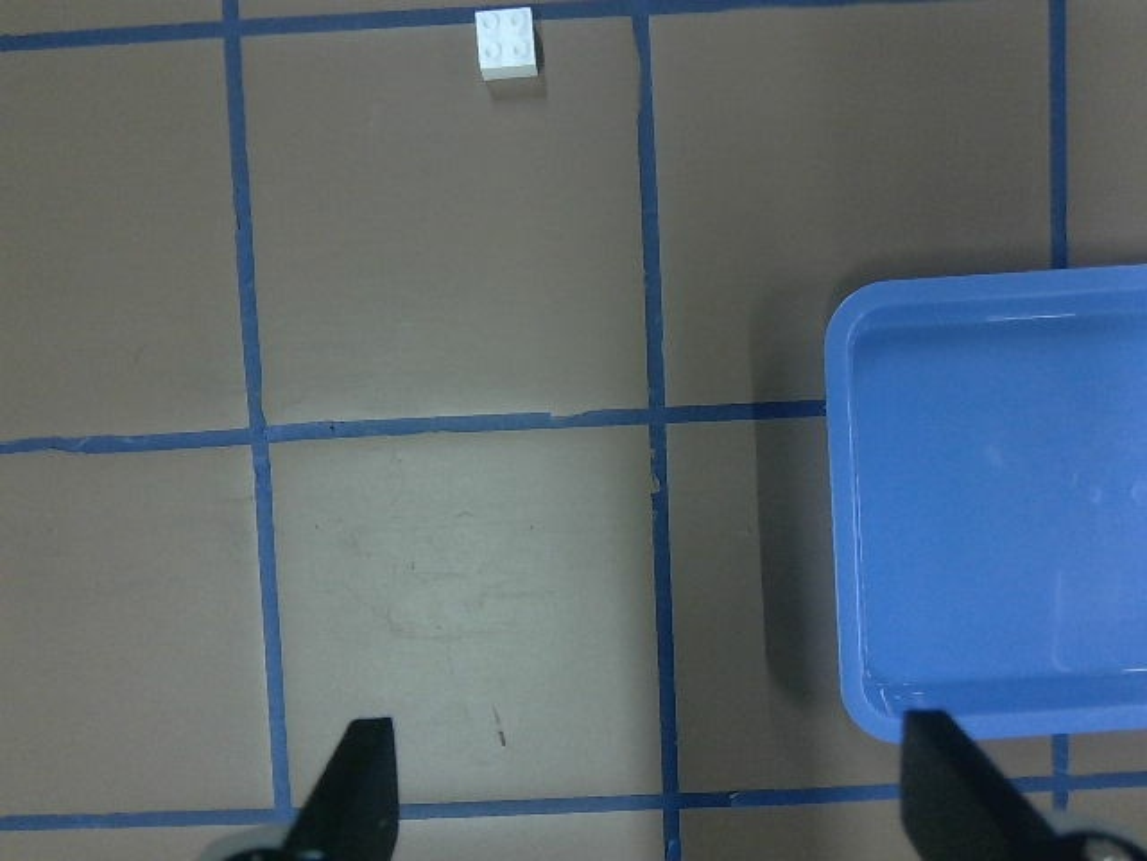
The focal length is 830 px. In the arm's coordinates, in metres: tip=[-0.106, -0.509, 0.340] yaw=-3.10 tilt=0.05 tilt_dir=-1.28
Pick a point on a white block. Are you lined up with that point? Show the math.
White block: pixel (508, 54)
Spot straight below the gripper: (607, 497)
Gap right in the image ≈ -0.055 m
Gap up in the image ≈ 0.260 m
Image right, in the arm's axes = (cos(yaw), sin(yaw)) = (cos(-3.10), sin(-3.10)) = (-0.999, -0.042)
Image up, in the arm's axes = (-sin(yaw), cos(yaw)) = (0.042, -0.999)
Move = gap right × image right + gap up × image up = -0.055 × (-0.999, -0.042) + 0.260 × (0.042, -0.999) = (0.066, -0.257) m
Goal = tip + move = (-0.106, -0.509) + (0.066, -0.257) = (-0.040, -0.766) m
Distance to move = √(0.066² + (-0.257)²) = 0.265 m
Lined up (within 0.02 m)? 0.265 ≥ 0.02, so no
